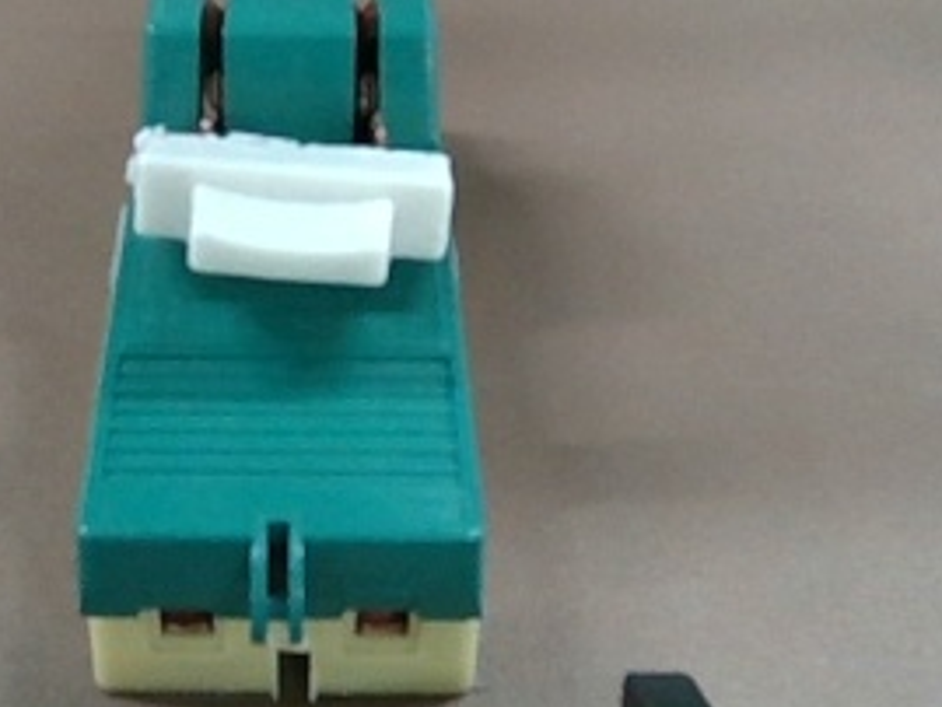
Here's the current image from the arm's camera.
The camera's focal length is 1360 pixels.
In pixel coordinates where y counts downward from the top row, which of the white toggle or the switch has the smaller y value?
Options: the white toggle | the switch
the white toggle
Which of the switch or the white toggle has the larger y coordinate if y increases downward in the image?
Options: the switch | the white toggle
the switch
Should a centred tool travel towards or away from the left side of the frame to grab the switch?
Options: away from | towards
towards
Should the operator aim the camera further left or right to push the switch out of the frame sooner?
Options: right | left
right
